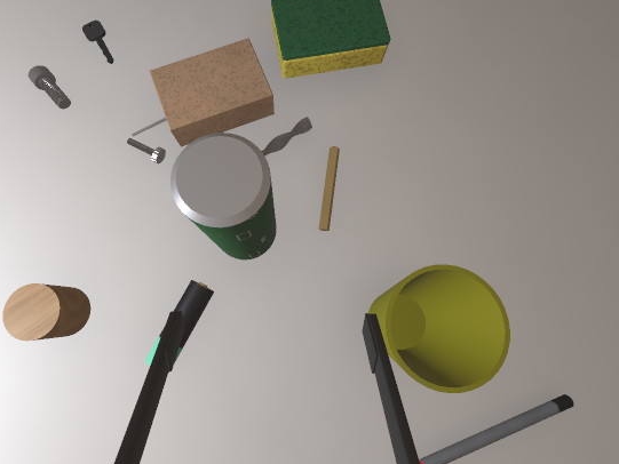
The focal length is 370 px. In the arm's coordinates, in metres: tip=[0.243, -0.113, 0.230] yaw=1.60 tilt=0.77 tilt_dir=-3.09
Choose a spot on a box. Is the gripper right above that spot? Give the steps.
Box: at (213, 92)
Going straight down, the gripper lands at: (279, 315)
Offset right in the image ≈ -0.060 m
Offset up in the image ≈ 0.185 m
Image right, in the arm's axes = (cos(yaw), sin(yaw)) = (cos(1.60), sin(1.60)) = (-0.029, 1.000)
Image up, in the arm's axes = (-sin(yaw), cos(yaw)) = (-1.000, -0.029)
Move = offset right · image right + offset up · image up = -0.060 · (-0.029, 1.000) + 0.185 · (-1.000, -0.029) = (-0.183, -0.065) m
Target = tip + move = (0.243, -0.113) + (-0.183, -0.065) = (0.060, -0.178) m
Length of the move = √((-0.183)² + (-0.065)²) = 0.194 m
Lined up (within 0.02 m)? 0.194 ≥ 0.02, so no
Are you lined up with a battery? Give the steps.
Battery: at (190, 312)
Going straight down, the gripper lands at: (279, 315)
Offset right in the image ≈ -0.069 m
Offset up in the image ≈ 0.002 m
Image right, in the arm's axes = (cos(yaw), sin(yaw)) = (cos(1.60), sin(1.60)) = (-0.029, 1.000)
Image up, in the arm's axes = (-sin(yaw), cos(yaw)) = (-1.000, -0.029)
Move = offset right · image right + offset up · image up = -0.069 · (-0.029, 1.000) + 0.002 · (-1.000, -0.029) = (0.000, -0.069) m
Target = tip + move = (0.243, -0.113) + (0.000, -0.069) = (0.243, -0.182) m
Length of the move = √(0.000² + (-0.069)²) = 0.069 m
Lined up (within 0.02 m)? 0.069 ≥ 0.02, so no
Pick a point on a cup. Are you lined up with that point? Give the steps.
Cup: at (444, 328)
Going straight down, the gripper lands at: (279, 315)
Offset right in the image ≈ 0.123 m
Offset up in the image ≈ -0.007 m
Image right, in the arm's axes = (cos(yaw), sin(yaw)) = (cos(1.60), sin(1.60)) = (-0.029, 1.000)
Image up, in the arm's axes = (-sin(yaw), cos(yaw)) = (-1.000, -0.029)
Move = offset right · image right + offset up · image up = 0.123 · (-0.029, 1.000) + (-0.007) · (-1.000, -0.029) = (0.003, 0.123) m
Target = tip + move = (0.243, -0.113) + (0.003, 0.123) = (0.246, 0.010) m
Length of the move = √(0.003² + 0.123²) = 0.123 m
Lined up (within 0.02 m)? 0.123 ≥ 0.02, so no
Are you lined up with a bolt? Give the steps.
Bolt: at (156, 154)
Going straight down, the gripper lands at: (279, 315)
Offset right in the image ≈ -0.110 m
Offset up in the image ≈ 0.135 m
Image right, in the arm's axes = (cos(yaw), sin(yaw)) = (cos(1.60), sin(1.60)) = (-0.029, 1.000)
Image up, in the arm's axes = (-sin(yaw), cos(yaw)) = (-1.000, -0.029)
Move = offset right · image right + offset up · image up = -0.110 · (-0.029, 1.000) + 0.135 · (-1.000, -0.029) = (-0.132, -0.114) m
Target = tip + move = (0.243, -0.113) + (-0.132, -0.114) = (0.111, -0.227) m
Length of the move = √((-0.132)² + (-0.114)²) = 0.174 m
Lined up (within 0.02 m)? 0.174 ≥ 0.02, so no
